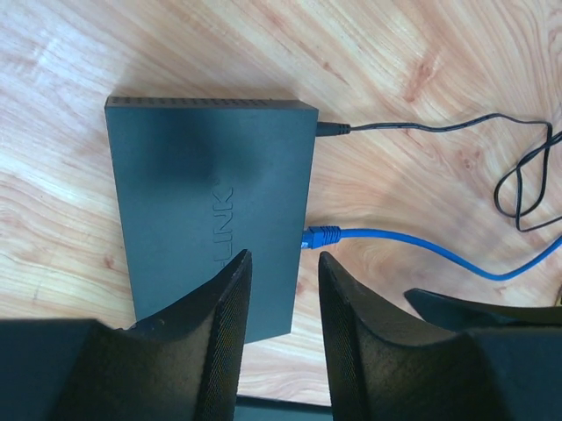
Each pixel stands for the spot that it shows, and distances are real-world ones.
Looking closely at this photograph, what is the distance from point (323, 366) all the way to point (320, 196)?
183 mm

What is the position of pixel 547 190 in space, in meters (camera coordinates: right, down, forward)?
(0.251, -0.021, 0.326)

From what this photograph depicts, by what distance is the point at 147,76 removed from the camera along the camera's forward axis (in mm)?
162

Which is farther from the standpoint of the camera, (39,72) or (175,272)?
(175,272)

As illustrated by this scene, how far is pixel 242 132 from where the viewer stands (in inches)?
6.49

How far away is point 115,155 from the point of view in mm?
148

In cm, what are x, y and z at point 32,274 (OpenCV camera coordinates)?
(-13.9, 3.3, 18.5)

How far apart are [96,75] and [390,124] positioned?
16.0 centimetres

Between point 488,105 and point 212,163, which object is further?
point 488,105

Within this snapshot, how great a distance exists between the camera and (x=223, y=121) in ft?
0.522

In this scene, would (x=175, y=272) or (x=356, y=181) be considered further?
(x=356, y=181)

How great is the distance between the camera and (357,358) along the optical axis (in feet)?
0.223

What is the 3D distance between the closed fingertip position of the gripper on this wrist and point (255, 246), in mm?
53

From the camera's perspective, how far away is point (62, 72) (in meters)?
0.149

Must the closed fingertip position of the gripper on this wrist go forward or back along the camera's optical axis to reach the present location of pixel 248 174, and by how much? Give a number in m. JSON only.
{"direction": "forward", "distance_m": 0.028}

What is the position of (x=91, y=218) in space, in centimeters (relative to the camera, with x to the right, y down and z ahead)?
(-10.5, 0.3, 18.3)

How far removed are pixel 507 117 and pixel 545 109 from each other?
0.146ft

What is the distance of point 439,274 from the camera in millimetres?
323

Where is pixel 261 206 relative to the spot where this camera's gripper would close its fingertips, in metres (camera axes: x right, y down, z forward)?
(-0.013, -0.024, 0.039)

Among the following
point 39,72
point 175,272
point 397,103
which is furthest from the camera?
point 397,103

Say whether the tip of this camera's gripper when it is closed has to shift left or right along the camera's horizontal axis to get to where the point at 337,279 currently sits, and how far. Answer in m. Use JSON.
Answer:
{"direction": "right", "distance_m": 0.017}

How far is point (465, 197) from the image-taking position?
28.7 centimetres

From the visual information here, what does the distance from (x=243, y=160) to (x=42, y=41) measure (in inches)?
3.83

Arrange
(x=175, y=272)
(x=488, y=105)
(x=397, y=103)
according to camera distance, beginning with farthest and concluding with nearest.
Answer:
(x=488, y=105)
(x=397, y=103)
(x=175, y=272)

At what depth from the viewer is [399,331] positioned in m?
0.070

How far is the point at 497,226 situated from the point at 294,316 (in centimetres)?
21.1

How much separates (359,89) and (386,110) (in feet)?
0.087
